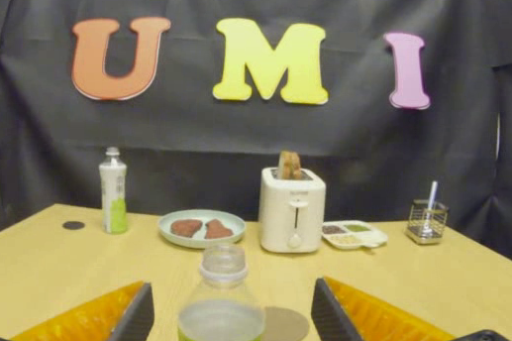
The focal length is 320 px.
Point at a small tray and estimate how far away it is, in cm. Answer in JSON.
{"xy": [354, 234], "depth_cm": 70.9}
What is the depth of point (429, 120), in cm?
94.8
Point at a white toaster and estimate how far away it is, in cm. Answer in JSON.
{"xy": [292, 209], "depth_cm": 61.0}
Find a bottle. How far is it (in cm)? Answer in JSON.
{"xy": [220, 333], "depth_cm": 16.4}
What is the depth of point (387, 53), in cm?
92.4
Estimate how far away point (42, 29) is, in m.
0.803
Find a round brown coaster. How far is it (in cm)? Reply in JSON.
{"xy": [284, 326], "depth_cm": 36.0}
